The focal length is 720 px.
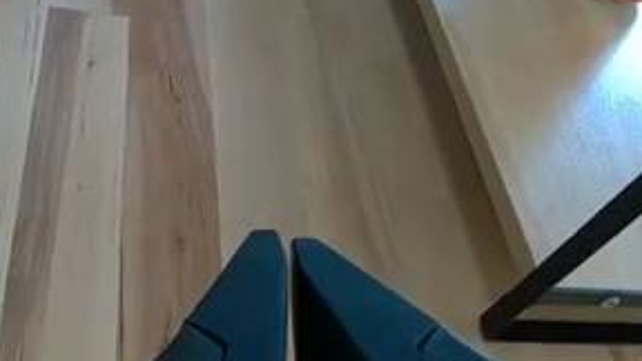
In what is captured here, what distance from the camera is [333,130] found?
0.385 meters

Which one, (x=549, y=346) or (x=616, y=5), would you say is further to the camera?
(x=616, y=5)

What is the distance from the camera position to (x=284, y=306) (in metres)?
0.080

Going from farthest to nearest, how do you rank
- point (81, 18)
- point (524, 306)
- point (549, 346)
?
point (81, 18), point (549, 346), point (524, 306)

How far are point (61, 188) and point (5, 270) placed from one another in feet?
0.153

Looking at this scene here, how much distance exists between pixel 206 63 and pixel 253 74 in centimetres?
2.6

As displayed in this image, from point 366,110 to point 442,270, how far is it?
10.1 centimetres

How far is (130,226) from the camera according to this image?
0.309m

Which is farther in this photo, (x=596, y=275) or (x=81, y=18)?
(x=81, y=18)

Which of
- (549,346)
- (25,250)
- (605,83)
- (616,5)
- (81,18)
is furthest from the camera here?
(616,5)

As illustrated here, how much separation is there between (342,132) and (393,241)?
69 millimetres

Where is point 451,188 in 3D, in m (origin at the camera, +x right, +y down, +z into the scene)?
(0.066, 0.003, 0.385)

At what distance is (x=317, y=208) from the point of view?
348mm

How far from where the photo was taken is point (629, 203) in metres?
0.256

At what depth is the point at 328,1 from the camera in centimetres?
45.7

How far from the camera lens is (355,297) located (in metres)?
0.083

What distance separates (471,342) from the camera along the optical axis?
32.9cm

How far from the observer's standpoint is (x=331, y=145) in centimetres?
37.8

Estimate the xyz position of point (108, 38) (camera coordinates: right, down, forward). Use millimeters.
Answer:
(-114, -76, 375)

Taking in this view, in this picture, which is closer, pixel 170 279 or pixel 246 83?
pixel 170 279

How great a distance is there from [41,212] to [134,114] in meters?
0.074

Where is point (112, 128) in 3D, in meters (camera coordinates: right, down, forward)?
(-0.100, -0.025, 0.339)

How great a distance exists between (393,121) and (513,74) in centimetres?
6.6
